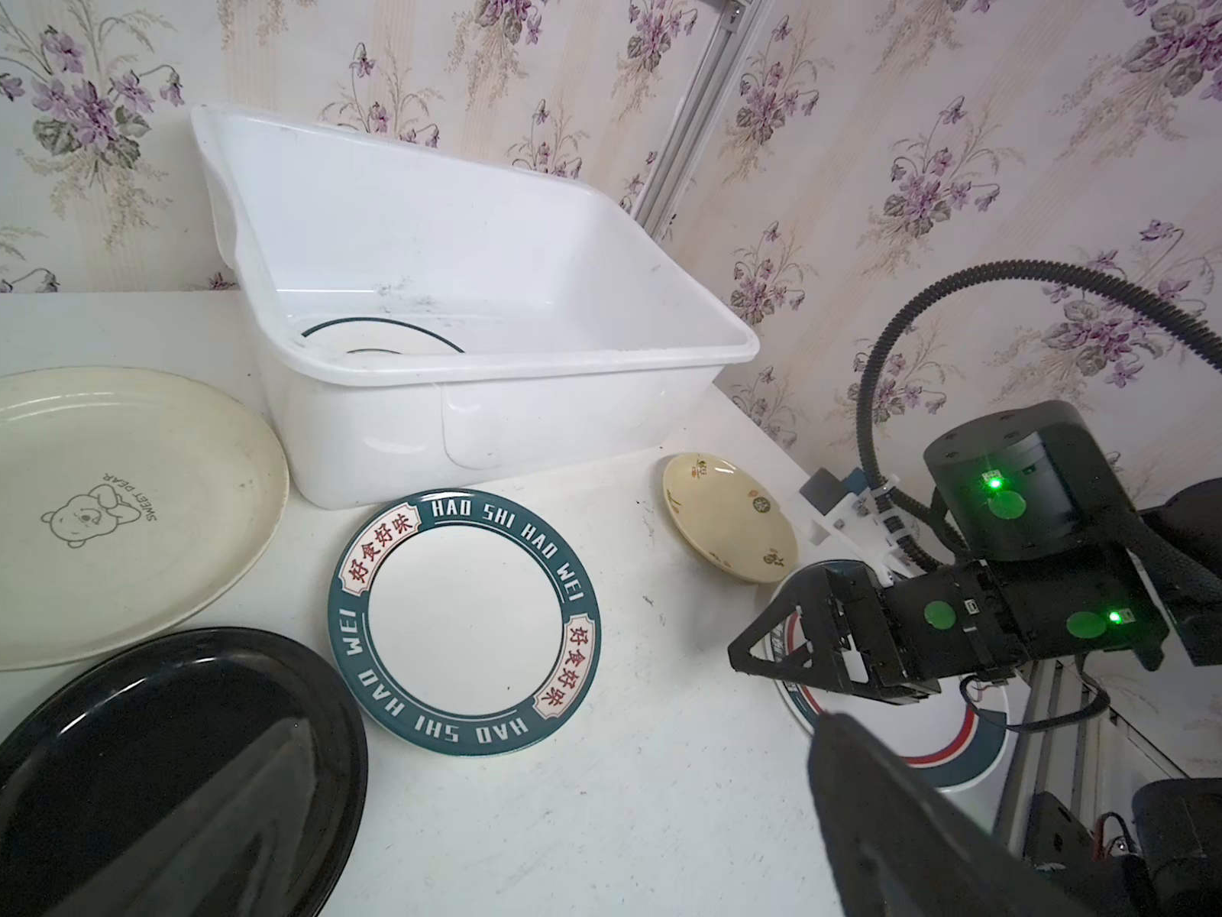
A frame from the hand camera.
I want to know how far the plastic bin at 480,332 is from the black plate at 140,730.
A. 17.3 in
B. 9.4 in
A

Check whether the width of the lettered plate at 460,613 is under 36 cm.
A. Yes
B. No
A

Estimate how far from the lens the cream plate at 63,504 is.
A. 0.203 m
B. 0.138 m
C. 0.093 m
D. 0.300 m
D

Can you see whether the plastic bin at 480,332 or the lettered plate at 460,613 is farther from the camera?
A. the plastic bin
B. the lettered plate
A

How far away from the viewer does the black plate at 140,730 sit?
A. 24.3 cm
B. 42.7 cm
A

